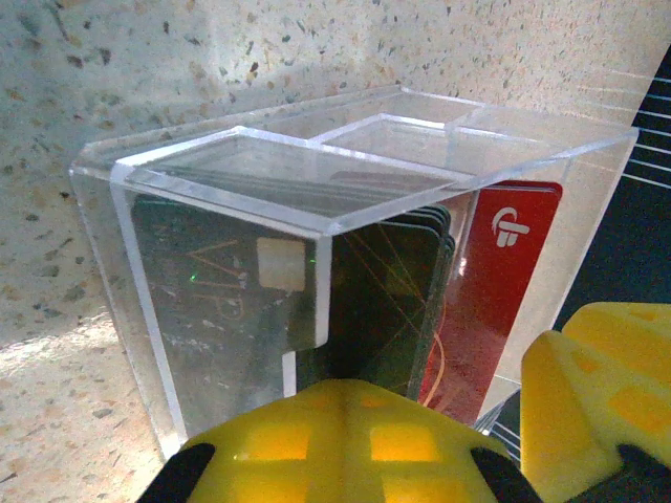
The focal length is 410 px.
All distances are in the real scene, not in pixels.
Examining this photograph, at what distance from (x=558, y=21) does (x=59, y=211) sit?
22.8 cm

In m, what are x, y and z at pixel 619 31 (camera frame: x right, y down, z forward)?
(0.196, -0.151, 0.279)

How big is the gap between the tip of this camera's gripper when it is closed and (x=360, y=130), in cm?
6.4

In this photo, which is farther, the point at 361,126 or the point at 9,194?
the point at 361,126

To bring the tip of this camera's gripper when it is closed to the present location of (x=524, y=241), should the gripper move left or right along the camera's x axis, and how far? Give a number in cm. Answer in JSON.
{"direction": "right", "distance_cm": 4.6}

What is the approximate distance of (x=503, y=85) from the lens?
0.183 meters

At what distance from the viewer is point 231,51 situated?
84mm

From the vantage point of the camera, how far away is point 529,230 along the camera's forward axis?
100 millimetres

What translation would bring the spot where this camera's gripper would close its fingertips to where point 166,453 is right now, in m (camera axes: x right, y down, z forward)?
(-0.051, 0.025, 0.026)

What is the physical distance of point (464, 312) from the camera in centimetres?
11.4

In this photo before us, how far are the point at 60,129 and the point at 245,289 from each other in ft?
0.135

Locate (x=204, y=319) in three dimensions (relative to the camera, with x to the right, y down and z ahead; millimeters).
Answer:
(-26, 13, 80)

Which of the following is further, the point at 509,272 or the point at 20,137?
the point at 509,272

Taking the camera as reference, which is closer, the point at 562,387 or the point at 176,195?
the point at 176,195

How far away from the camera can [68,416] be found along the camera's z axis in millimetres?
91

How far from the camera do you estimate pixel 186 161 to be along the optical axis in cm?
7.6

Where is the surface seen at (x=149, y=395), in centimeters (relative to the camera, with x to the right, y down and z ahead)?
(-4.9, 3.8, 10.6)

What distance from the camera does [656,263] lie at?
20.03 inches

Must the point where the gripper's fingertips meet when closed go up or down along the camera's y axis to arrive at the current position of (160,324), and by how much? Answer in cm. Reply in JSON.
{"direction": "up", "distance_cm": 1.8}

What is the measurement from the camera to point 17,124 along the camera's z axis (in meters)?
0.063

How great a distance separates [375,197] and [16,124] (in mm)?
58

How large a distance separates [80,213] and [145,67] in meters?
0.029

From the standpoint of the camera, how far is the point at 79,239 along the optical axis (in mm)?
77

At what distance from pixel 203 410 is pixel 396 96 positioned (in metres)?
0.106
